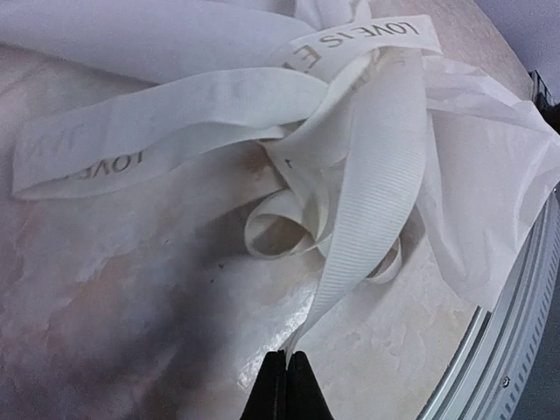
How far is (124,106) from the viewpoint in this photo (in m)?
0.087

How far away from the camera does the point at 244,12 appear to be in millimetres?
101

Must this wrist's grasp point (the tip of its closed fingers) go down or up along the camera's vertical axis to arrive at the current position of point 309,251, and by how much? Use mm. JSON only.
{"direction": "up", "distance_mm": 31}

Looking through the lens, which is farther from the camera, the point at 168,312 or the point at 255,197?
the point at 255,197

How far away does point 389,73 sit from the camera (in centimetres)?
10.4

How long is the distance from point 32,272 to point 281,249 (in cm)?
11.5

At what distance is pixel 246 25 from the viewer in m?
0.101

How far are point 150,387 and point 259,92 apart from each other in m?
0.122

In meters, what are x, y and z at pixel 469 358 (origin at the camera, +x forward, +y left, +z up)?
(0.178, -0.138, -0.108)

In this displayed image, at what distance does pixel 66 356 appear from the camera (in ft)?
0.319

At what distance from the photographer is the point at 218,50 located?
104 millimetres

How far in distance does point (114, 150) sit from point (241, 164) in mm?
72

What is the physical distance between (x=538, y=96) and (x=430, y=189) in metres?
0.518

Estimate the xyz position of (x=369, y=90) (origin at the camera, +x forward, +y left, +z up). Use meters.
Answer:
(0.103, -0.032, 0.043)

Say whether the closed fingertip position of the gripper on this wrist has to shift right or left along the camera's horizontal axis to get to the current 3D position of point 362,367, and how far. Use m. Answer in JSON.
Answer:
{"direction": "right", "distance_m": 0.042}

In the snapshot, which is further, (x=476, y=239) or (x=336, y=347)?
(x=336, y=347)

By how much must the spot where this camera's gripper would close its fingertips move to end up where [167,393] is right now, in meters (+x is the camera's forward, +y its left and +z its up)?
(0.015, 0.049, -0.027)

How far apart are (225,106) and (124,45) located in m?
0.055

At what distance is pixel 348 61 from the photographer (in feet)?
0.322

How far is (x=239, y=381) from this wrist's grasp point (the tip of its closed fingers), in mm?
43

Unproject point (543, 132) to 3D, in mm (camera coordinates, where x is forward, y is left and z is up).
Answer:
(86, -102, 30)

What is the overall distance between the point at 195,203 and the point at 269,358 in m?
0.077

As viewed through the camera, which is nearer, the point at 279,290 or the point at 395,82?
the point at 395,82

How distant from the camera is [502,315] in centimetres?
20.3

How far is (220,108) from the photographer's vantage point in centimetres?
8.4
